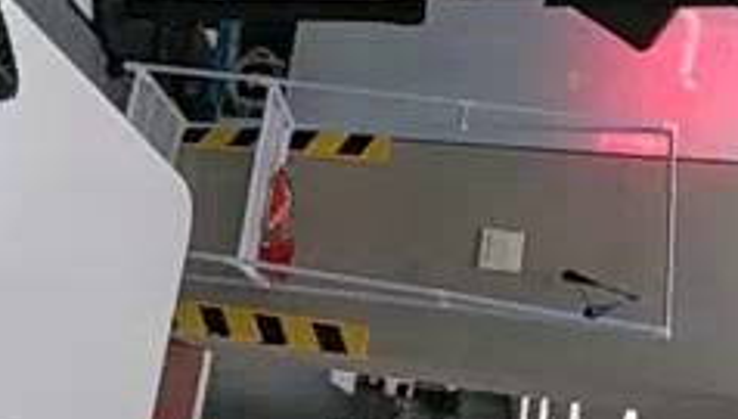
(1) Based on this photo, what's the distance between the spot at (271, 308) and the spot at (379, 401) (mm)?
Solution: 8874 millimeters
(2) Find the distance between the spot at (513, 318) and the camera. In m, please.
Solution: 1.997 meters
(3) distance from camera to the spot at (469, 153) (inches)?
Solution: 86.7 inches
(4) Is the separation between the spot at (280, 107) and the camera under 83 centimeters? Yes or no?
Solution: no
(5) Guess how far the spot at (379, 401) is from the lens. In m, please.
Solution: 10.512 meters
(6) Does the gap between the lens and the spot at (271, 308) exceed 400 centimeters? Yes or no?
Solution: no
